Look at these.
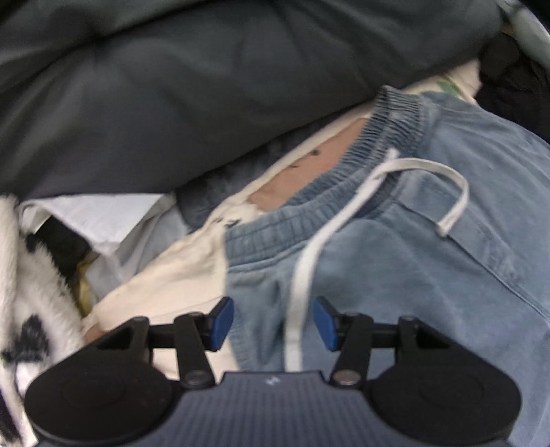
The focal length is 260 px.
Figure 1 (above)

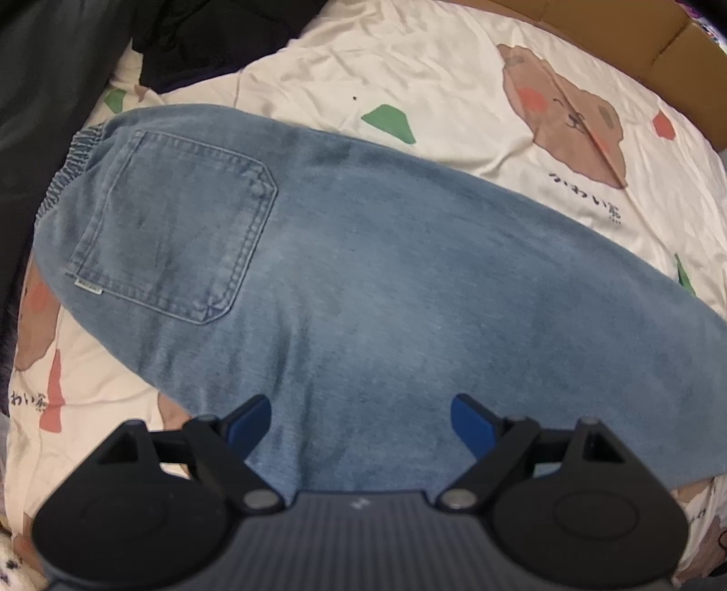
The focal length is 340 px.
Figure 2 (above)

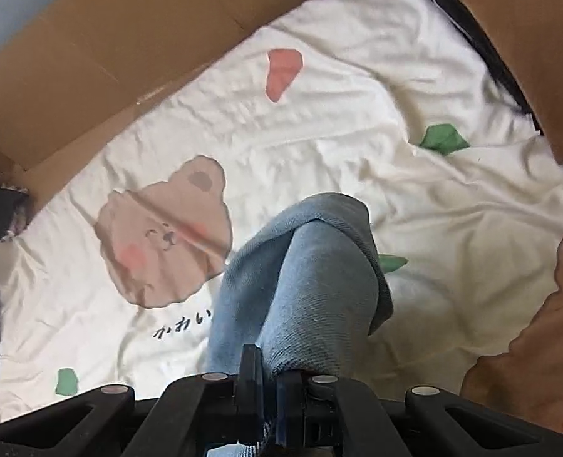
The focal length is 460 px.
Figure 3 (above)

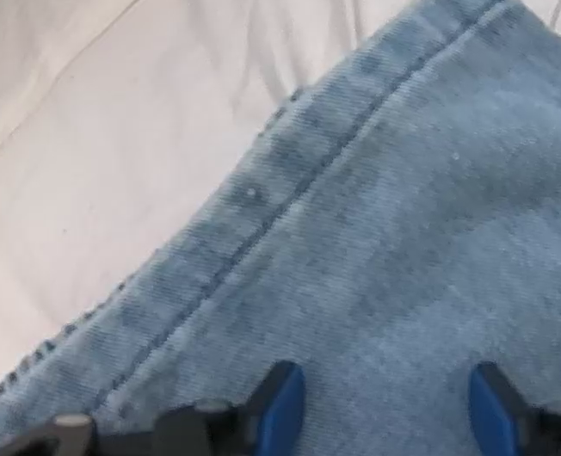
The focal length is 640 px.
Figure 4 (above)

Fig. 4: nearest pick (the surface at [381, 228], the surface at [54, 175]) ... the surface at [381, 228]
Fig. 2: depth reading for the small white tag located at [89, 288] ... 192 millimetres
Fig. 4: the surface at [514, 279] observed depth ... 156 millimetres
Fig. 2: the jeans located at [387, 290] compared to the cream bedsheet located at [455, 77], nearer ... the jeans
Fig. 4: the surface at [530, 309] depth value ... 154 millimetres
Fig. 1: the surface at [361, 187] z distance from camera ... 221 millimetres
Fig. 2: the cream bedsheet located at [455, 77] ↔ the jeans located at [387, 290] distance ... 252 millimetres
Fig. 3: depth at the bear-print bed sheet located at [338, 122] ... 472 millimetres
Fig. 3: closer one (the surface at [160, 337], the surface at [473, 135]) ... the surface at [473, 135]
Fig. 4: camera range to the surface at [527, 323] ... 153 millimetres
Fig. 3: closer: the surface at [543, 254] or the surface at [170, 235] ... the surface at [543, 254]
